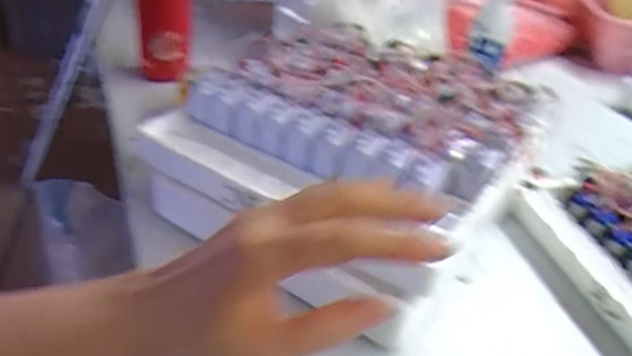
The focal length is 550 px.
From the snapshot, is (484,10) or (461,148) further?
(484,10)

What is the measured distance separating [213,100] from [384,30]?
30.7 cm

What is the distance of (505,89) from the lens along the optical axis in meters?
0.54

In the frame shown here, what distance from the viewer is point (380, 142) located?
0.44 metres

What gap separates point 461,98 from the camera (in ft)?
1.65

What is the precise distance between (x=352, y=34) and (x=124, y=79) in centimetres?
38.2

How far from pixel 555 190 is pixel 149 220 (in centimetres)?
39.8

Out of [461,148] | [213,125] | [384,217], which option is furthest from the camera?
[213,125]

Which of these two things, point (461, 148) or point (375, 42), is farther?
point (375, 42)

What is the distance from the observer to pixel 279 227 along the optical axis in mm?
246

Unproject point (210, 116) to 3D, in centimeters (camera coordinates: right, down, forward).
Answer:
(-9.7, -5.7, 50.7)

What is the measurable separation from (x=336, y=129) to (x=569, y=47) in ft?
2.50

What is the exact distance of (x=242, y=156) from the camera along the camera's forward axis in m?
0.47

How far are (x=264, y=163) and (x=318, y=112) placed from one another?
6.6cm

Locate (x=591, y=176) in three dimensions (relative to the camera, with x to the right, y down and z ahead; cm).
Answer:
(26.8, -0.2, 54.6)

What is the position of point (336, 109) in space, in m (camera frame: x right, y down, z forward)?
(0.017, -0.058, 0.468)

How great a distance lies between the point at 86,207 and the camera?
829 mm

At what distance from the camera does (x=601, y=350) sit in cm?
43.1

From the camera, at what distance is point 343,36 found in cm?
65.8

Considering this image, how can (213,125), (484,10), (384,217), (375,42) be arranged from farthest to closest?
1. (484,10)
2. (375,42)
3. (213,125)
4. (384,217)

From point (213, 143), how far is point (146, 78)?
40.4cm

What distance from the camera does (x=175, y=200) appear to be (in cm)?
49.2

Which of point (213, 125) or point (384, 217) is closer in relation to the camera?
point (384, 217)
